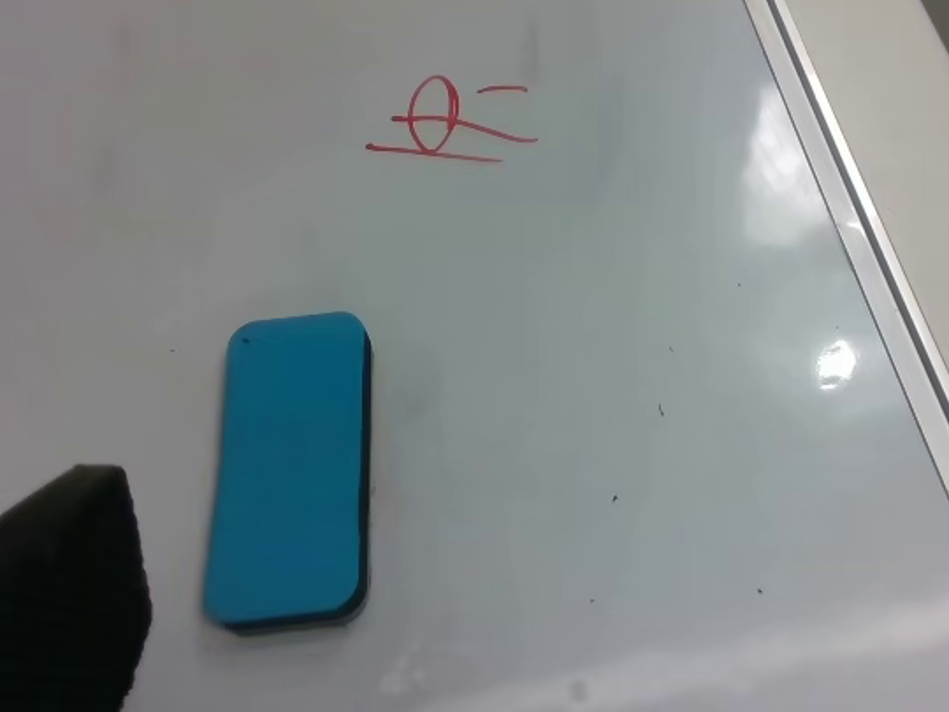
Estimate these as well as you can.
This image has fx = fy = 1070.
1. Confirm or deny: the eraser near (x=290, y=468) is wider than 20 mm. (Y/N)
Y
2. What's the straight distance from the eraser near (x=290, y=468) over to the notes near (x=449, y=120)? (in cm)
The distance is about 18 cm.
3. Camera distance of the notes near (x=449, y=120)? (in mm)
The notes near (x=449, y=120) sits about 487 mm away.
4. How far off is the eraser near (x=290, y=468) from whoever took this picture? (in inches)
Somewhere near 15 in.
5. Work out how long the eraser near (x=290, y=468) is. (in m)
About 0.11 m.
